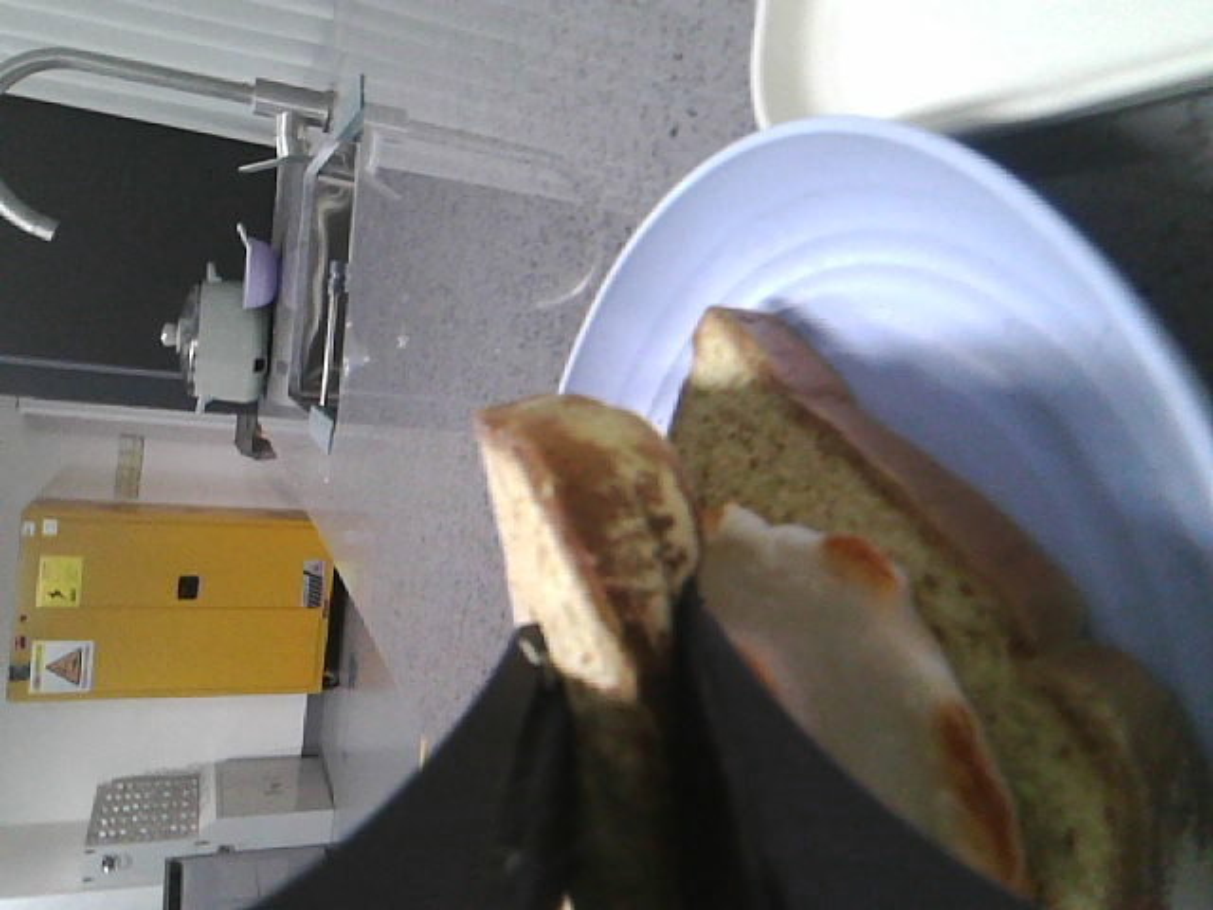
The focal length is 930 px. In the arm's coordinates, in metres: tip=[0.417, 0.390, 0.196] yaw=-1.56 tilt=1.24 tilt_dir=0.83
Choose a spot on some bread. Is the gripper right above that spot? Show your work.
Bread: pixel (772, 436)
Spot straight below the gripper: (876, 694)
Offset right in the image ~ -0.026 m
Offset up in the image ~ 0.048 m
Image right, in the arm's axes = (cos(yaw), sin(yaw)) = (cos(-1.56), sin(-1.56)) = (0.011, -1.000)
Image up, in the arm's axes = (-sin(yaw), cos(yaw)) = (1.000, 0.011)
Move = offset right * image right + offset up * image up = -0.026 * (0.011, -1.000) + 0.048 * (1.000, 0.011) = (0.048, 0.027) m
New position = tip + move = (0.417, 0.390) + (0.048, 0.027) = (0.465, 0.417) m
Distance to move = sqrt(0.048**2 + 0.027**2) = 0.055 m
Lined up (within 0.02 m)? 0.055 >= 0.02, so no
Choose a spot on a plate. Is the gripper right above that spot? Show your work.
Plate: pixel (975, 323)
Spot straight below the gripper: (876, 694)
Offset right in the image ~ 0.007 m
Offset up in the image ~ 0.059 m
Image right, in the arm's axes = (cos(yaw), sin(yaw)) = (cos(-1.56), sin(-1.56)) = (0.011, -1.000)
Image up, in the arm's axes = (-sin(yaw), cos(yaw)) = (1.000, 0.011)
Move = offset right * image right + offset up * image up = 0.007 * (0.011, -1.000) + 0.059 * (1.000, 0.011) = (0.059, -0.006) m
New position = tip + move = (0.417, 0.390) + (0.059, -0.006) = (0.476, 0.384) m
Distance to move = sqrt(0.059**2 + (-0.006)**2) = 0.059 m
Lined up (within 0.02 m)? 0.059 >= 0.02, so no
